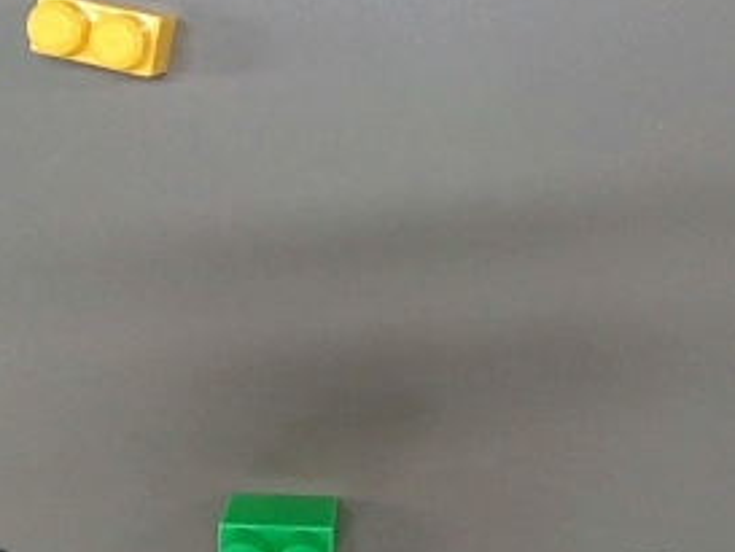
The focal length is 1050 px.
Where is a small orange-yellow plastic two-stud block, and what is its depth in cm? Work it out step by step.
Pixel: (122, 39)
Opposite edges: (27, 19), (170, 49)
Apparent span = √((170 − 27)² + (49 − 19)²) = 146 px
True span ≈ 7.0 cm
Depth = focal length × true span / apparent span = 1050 × 7.0 / 146 = 50.3 cm
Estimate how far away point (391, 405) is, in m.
0.587
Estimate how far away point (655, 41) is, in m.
0.551
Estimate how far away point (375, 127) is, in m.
0.562
